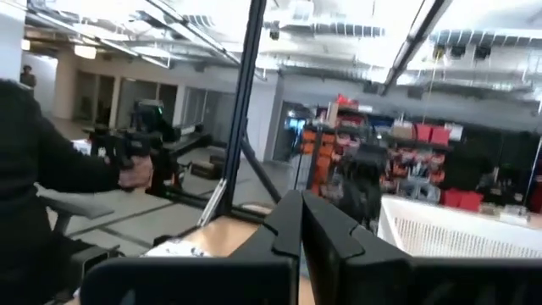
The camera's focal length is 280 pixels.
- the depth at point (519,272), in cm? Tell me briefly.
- The estimated depth of point (519,272) from the camera is 3.3cm.
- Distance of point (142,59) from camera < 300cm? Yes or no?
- No.
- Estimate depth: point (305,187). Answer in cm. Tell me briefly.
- Looking through the camera, point (305,187) is about 270.5cm away.
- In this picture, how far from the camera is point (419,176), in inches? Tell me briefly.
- The z-distance from the camera to point (419,176) is 83.6in.
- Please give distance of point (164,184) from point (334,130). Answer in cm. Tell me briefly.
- The segment joining point (164,184) and point (334,130) has a length of 180.1cm.
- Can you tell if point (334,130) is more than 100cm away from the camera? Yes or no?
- Yes.
